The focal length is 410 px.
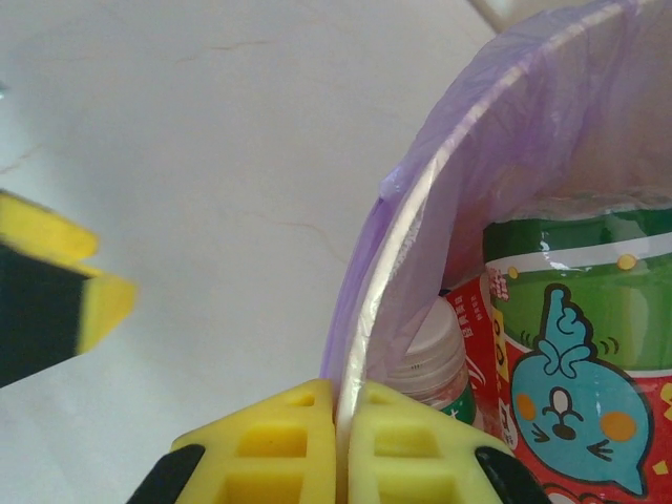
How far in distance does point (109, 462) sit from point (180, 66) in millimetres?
374

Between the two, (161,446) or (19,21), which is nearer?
(161,446)

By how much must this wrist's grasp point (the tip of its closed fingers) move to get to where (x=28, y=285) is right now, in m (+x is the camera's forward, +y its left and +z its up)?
(0.067, 0.122, 0.021)

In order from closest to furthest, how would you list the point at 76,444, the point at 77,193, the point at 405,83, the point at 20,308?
1. the point at 20,308
2. the point at 76,444
3. the point at 77,193
4. the point at 405,83

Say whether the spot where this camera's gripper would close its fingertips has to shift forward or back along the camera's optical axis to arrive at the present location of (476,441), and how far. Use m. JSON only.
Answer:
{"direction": "back", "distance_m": 0.029}

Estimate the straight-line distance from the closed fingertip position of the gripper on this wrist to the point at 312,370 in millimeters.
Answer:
277

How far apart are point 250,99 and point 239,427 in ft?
1.316

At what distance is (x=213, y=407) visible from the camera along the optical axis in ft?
1.147

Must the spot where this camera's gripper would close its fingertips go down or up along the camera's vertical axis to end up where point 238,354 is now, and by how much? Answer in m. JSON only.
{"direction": "down", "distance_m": 0.056}

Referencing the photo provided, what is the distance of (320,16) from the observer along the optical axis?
446mm

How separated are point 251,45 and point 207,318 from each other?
0.286 m

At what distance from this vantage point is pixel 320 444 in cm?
6.4

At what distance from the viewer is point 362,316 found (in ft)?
0.248

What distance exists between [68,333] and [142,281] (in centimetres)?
20.2

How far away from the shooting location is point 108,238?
1.235 ft

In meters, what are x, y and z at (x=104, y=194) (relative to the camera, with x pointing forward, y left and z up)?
(0.385, 0.216, 0.054)

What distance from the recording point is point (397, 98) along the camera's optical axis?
429 millimetres

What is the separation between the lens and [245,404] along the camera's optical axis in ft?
1.154

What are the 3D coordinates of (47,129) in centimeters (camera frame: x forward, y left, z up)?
(39.6, 27.8, 11.9)

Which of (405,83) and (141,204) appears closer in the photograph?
(141,204)

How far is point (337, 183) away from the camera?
0.403 metres

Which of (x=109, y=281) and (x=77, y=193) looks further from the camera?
(x=77, y=193)

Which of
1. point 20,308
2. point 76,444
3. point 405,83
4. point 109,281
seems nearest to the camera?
point 20,308

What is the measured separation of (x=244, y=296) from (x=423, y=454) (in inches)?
12.50

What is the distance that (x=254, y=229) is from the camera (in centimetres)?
38.7

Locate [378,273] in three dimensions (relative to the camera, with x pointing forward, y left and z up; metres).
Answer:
(0.076, -0.008, -0.004)

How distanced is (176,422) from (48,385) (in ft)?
0.370
